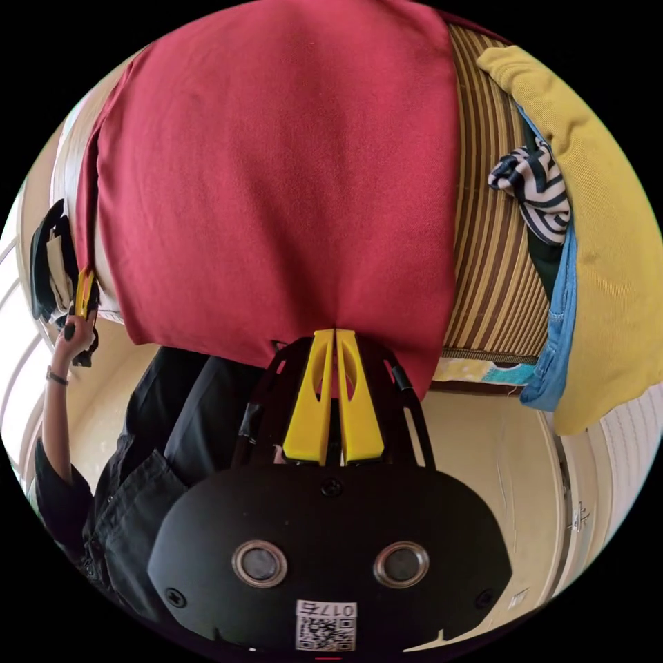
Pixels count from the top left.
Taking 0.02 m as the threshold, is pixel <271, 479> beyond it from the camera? yes
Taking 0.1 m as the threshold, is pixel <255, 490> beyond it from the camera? no
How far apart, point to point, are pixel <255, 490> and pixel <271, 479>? My estimate is 0.006 m.
